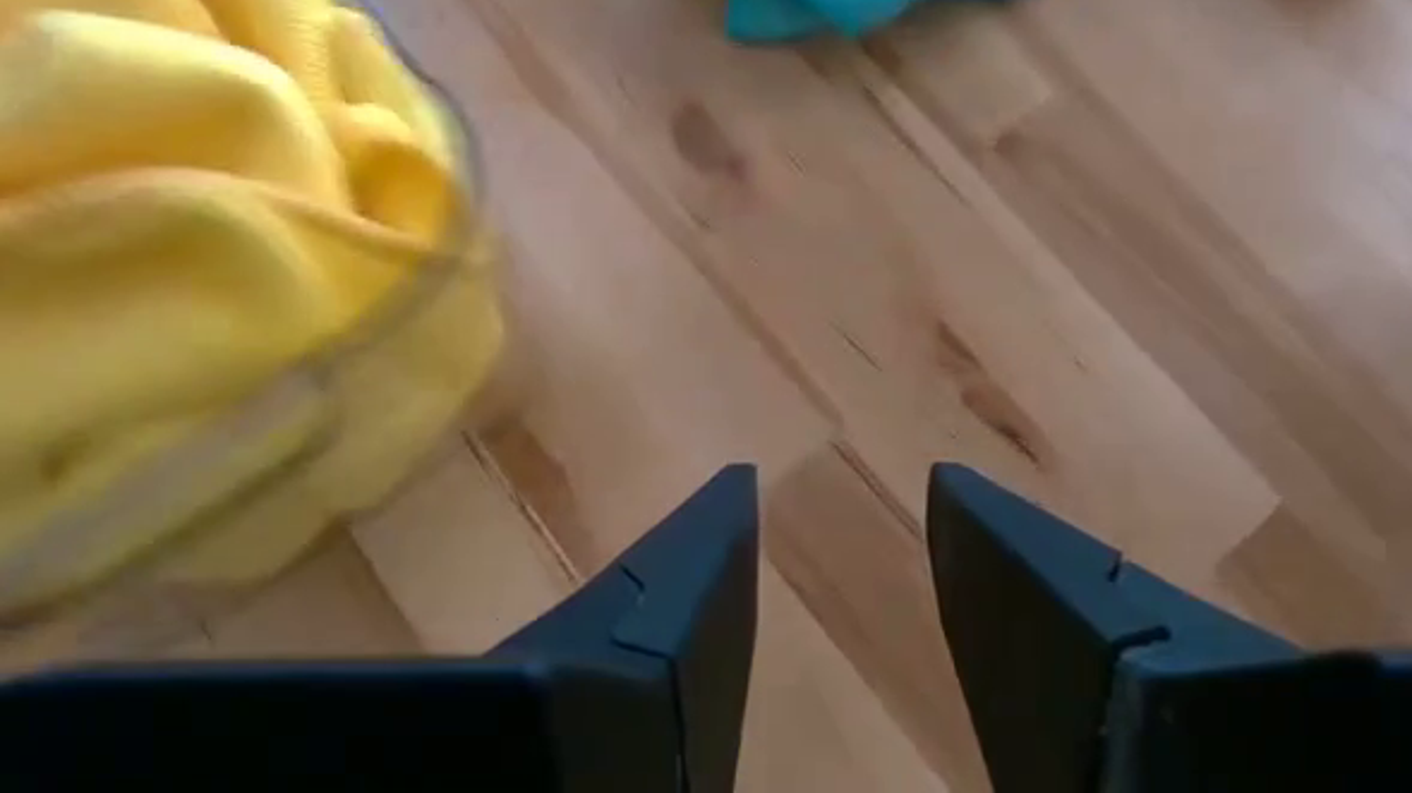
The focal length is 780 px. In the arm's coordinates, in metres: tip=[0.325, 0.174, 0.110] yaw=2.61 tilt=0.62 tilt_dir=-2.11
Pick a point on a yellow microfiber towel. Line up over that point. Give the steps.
Yellow microfiber towel: pixel (252, 327)
Spot straight below the gripper: (815, 537)
Gap right in the picture ≈ -0.105 m
Gap up in the picture ≈ 0.031 m
Picture right, in the arm's axes = (cos(yaw), sin(yaw)) = (cos(2.61), sin(2.61)) = (-0.862, 0.507)
Picture up, in the arm's axes = (-sin(yaw), cos(yaw)) = (-0.507, -0.862)
Move = gap right × picture right + gap up × picture up = -0.105 × (-0.862, 0.507) + 0.031 × (-0.507, -0.862) = (0.075, -0.080) m
Goal = tip + move = (0.325, 0.174) + (0.075, -0.080) = (0.400, 0.094) m
Distance to move = √(0.075² + (-0.080)²) = 0.110 m
Lined up to begin with (within 0.02 m)? 0.110 ≥ 0.02, so no
